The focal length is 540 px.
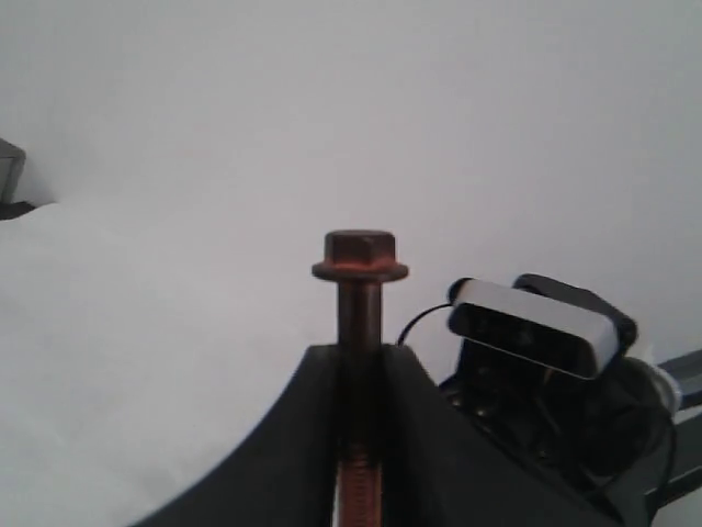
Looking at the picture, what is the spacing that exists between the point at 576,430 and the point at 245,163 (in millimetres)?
556

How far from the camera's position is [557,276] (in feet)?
2.259

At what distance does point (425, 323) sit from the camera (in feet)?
2.411

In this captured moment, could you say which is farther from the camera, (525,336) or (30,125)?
(30,125)

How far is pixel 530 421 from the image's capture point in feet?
0.918

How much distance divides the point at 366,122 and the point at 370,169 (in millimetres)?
60

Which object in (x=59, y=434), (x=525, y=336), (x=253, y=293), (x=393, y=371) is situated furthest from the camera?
(x=253, y=293)

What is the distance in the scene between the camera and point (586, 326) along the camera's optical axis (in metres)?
0.242

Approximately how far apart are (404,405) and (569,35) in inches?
25.35

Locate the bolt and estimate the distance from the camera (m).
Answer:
[360, 287], 0.106 m

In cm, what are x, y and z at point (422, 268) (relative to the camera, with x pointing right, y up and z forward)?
(9.5, -3.8, 72.1)

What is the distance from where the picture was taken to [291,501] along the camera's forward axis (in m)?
0.063

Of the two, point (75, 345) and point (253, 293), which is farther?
point (253, 293)

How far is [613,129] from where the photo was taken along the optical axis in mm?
634

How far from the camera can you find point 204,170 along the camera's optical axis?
750mm

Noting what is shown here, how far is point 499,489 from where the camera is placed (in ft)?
0.216

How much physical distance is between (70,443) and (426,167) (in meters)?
0.480

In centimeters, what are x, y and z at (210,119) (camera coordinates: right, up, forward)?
(-19.1, 16.3, 73.3)
